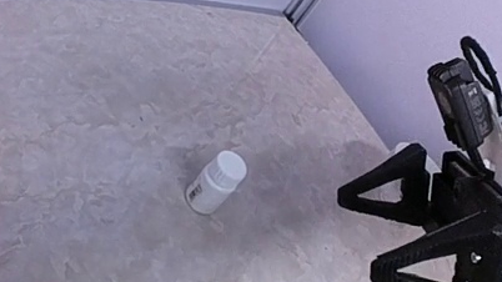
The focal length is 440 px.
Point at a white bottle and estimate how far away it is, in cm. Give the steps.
Location: (216, 182)
Opposite edges: (190, 207), (240, 157)
Apparent size = sqrt((240 - 190)^2 + (207 - 157)^2) = 71 px
Physical size ≈ 6.6 cm
Distance = focal length * physical size / apparent size = 440 * 6.6 / 71 = 40.9 cm
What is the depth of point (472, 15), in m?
0.571
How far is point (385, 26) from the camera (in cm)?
69.7
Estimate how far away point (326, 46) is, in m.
0.800
